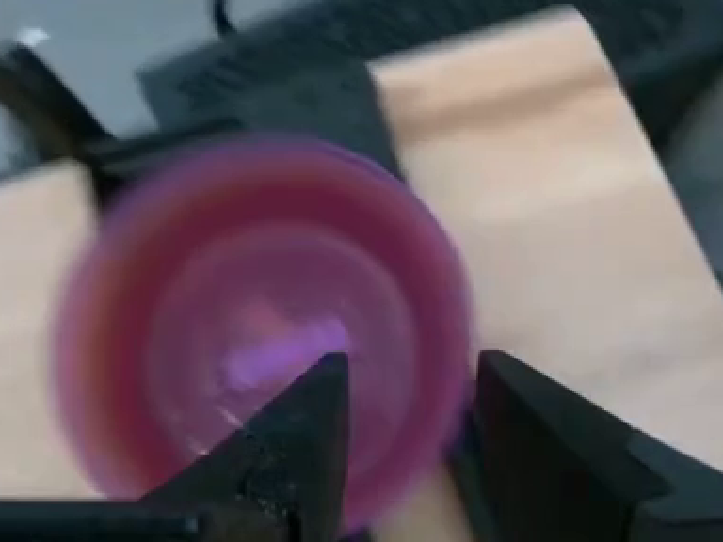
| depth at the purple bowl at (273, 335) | 0.204 meters |
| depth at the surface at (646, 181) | 0.261 meters |
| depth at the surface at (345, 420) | 0.092 meters |
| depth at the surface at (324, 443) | 0.072 meters |
